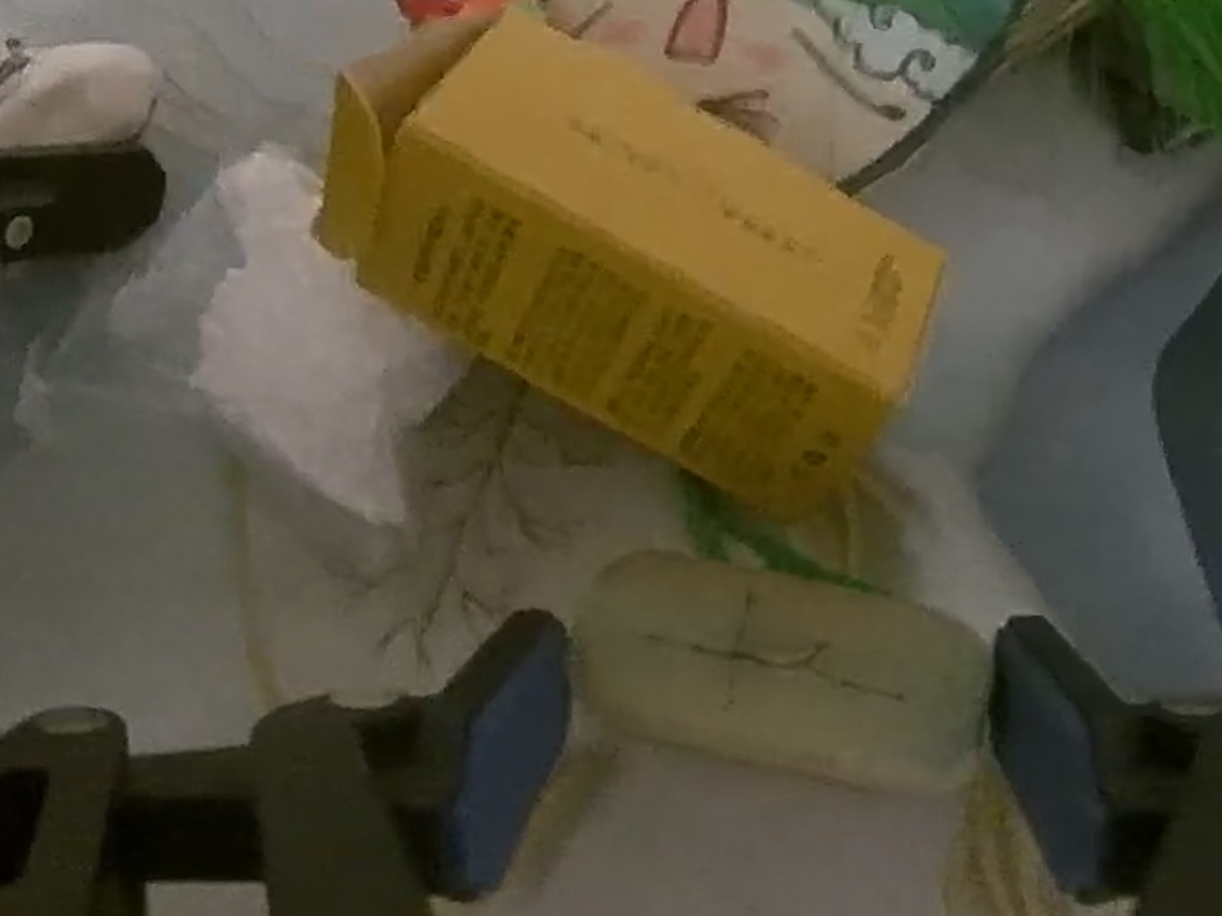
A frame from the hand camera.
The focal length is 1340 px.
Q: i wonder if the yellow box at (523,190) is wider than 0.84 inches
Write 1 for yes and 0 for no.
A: 1
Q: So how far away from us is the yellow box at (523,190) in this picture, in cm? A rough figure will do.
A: 16 centimetres
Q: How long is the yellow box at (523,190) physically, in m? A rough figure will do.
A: 0.08 metres
